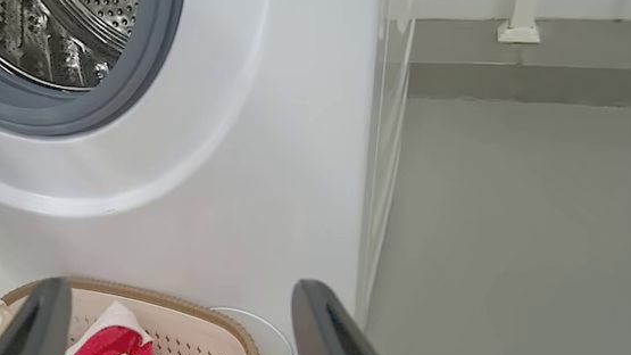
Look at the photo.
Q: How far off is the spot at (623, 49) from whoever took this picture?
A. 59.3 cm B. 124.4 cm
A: B
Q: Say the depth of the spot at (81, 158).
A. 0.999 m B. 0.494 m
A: B
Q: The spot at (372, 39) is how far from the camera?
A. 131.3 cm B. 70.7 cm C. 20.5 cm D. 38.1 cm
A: D
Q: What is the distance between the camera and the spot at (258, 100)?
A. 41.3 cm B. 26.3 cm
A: A
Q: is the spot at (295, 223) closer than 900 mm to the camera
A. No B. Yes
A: B
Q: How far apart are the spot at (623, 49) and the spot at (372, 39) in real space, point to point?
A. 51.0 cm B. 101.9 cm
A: B
